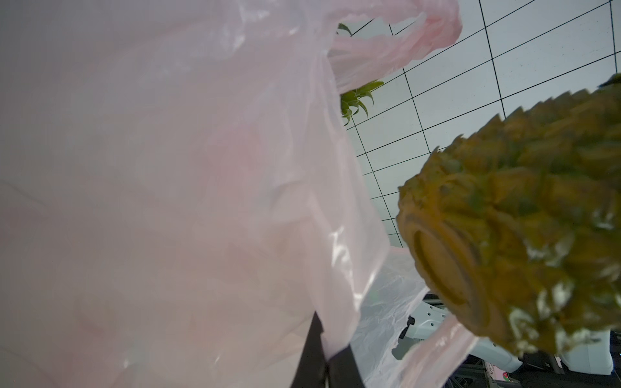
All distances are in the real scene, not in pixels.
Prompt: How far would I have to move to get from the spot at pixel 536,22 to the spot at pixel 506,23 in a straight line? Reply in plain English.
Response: Just about 4.7 cm.

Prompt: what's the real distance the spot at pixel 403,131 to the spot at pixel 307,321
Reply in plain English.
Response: Estimated: 56.4 cm.

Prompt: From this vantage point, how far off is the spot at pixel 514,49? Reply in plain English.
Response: It's roughly 43.8 cm from the lens.

